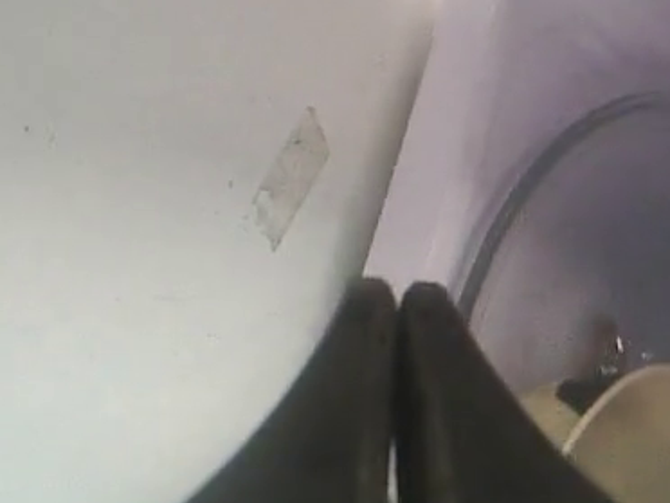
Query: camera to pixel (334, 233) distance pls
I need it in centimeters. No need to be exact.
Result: Depth: 34 cm.
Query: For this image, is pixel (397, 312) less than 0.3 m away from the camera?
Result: Yes.
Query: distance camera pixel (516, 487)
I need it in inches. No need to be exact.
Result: That's 3 in.
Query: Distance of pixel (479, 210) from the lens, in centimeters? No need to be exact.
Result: Estimated at 32 cm.
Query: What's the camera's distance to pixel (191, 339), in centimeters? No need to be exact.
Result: Approximately 30 cm.
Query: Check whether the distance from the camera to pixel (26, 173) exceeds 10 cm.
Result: Yes.
